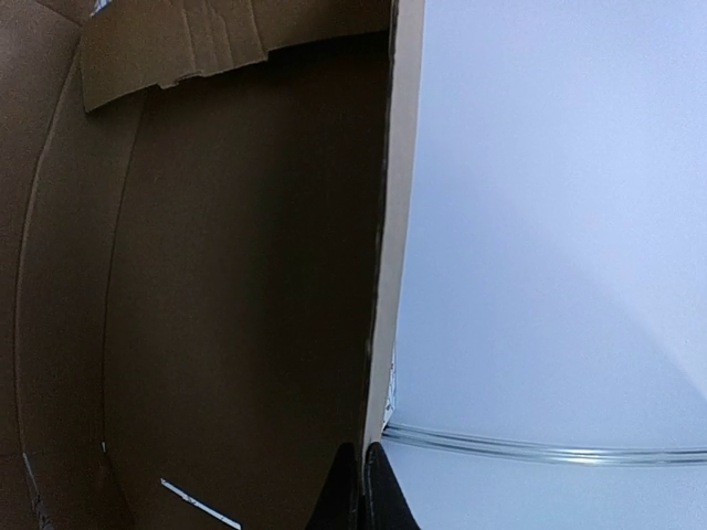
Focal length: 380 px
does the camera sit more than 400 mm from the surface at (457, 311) yes
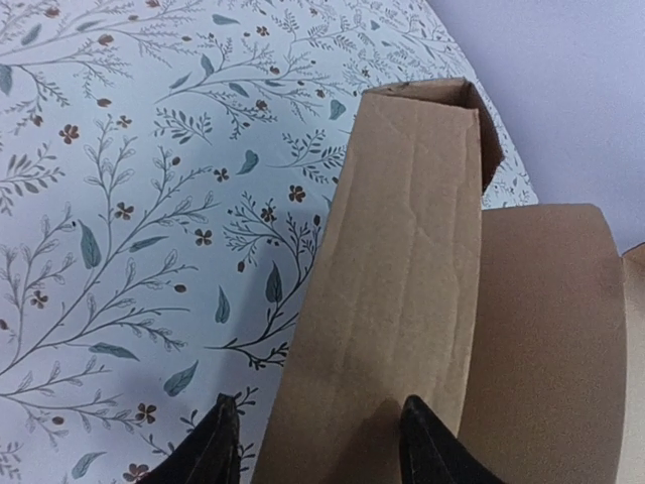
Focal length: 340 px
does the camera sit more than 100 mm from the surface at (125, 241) yes
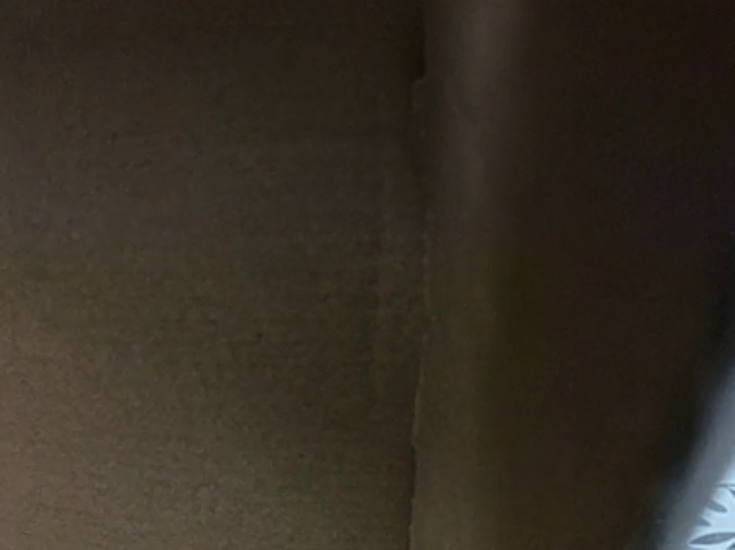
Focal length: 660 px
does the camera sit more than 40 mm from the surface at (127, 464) yes
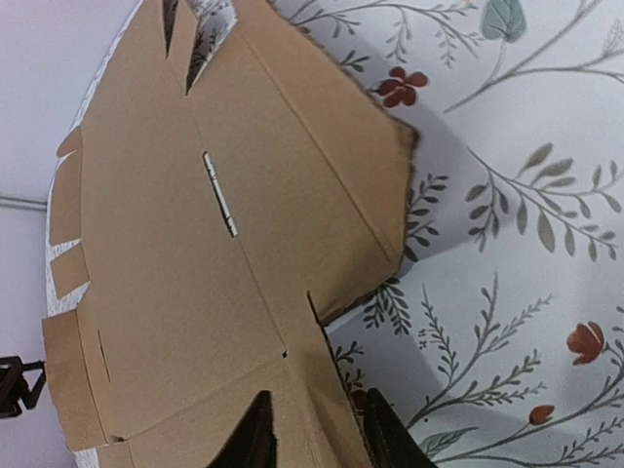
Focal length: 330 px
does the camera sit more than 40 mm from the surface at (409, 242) yes
